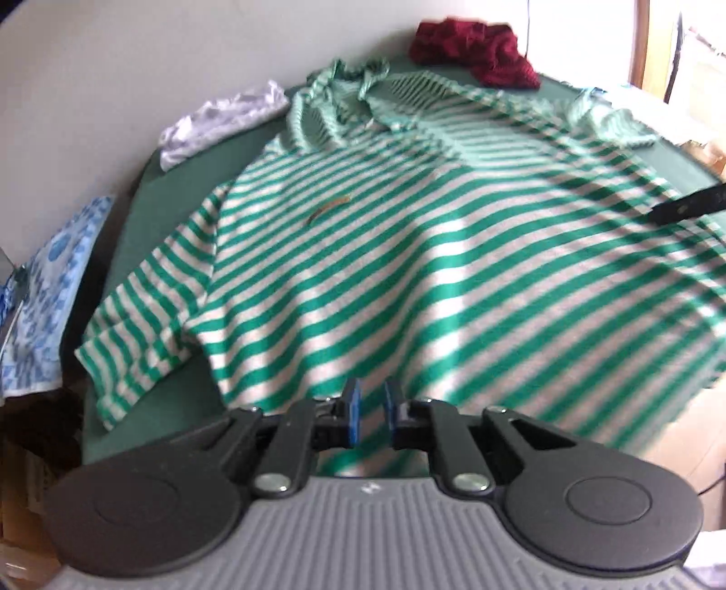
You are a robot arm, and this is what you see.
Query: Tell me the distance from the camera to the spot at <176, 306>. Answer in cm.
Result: ~25.5 cm.
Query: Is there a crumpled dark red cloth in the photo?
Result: Yes, there is.
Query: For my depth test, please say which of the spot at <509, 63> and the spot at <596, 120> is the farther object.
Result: The spot at <509, 63>.
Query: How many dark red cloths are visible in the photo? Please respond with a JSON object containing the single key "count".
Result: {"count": 1}
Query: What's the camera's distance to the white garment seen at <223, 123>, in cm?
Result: ~48.8 cm.
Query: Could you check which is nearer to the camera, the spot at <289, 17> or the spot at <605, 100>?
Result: The spot at <605, 100>.
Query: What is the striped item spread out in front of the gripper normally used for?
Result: Being worn as clothing.
